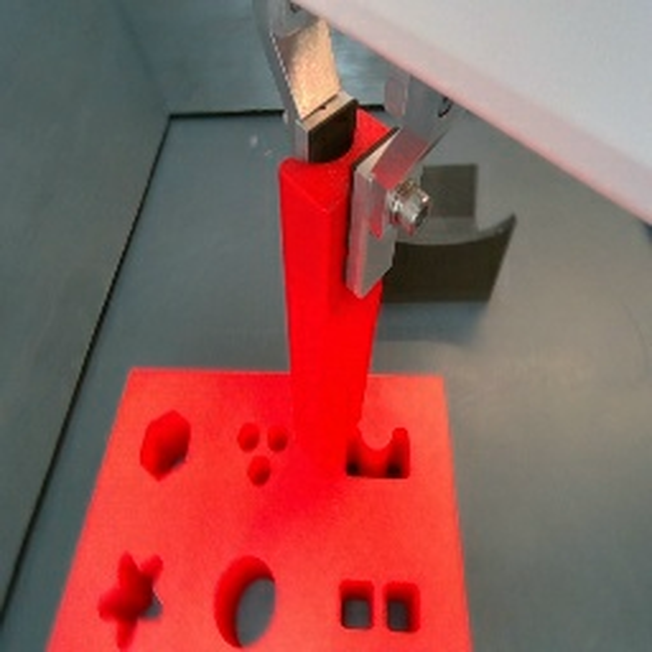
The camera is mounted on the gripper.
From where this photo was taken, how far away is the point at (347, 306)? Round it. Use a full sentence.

The distance between the lens and the point at (347, 306) is 16 centimeters.

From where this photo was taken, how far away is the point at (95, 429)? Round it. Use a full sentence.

The distance between the lens and the point at (95, 429) is 33 centimeters.

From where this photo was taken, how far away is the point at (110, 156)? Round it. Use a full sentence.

The distance between the lens and the point at (110, 156) is 42 centimeters.

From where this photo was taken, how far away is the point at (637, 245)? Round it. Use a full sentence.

The distance between the lens and the point at (637, 245) is 38 centimeters.

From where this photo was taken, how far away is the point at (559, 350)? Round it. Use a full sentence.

The distance between the lens and the point at (559, 350) is 33 centimeters.

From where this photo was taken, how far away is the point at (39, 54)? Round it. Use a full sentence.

The distance between the lens and the point at (39, 54) is 37 centimeters.

